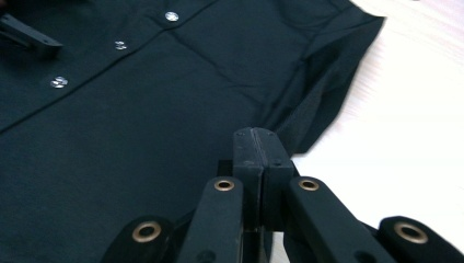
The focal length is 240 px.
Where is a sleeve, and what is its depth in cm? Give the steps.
Location: (340, 44)
Opposite edges: (304, 70), (347, 91)
Span in pixels = sqrt((347 - 304)^2 + (91 - 70)^2) = 48 px
Real span ≈ 4.6 cm
Distance from the camera = focal length * real span / span in pixels = 240 * 4.6 / 48 = 23.0 cm
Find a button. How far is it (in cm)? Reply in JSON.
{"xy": [58, 82], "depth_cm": 20.6}
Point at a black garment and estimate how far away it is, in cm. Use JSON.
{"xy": [116, 139], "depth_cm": 18.7}
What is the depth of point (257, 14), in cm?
27.3
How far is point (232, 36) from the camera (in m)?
0.252
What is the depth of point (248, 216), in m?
0.081
